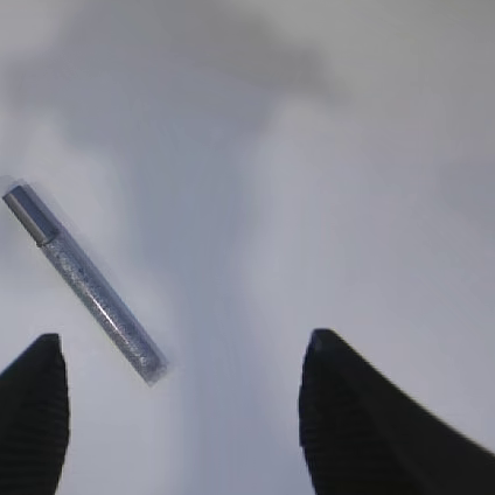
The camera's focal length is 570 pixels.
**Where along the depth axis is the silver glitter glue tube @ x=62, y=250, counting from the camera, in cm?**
30cm

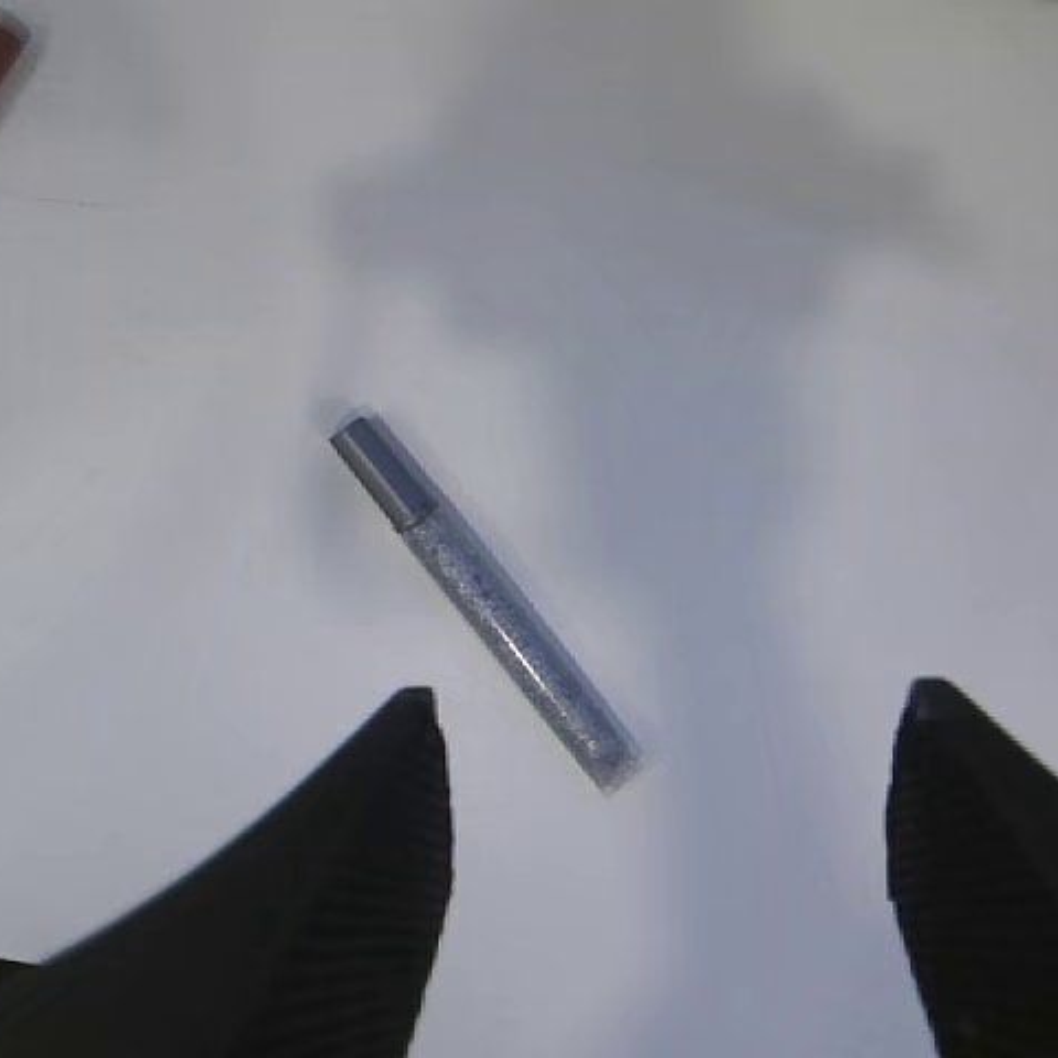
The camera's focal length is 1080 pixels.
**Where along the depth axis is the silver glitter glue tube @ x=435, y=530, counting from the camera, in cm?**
30cm

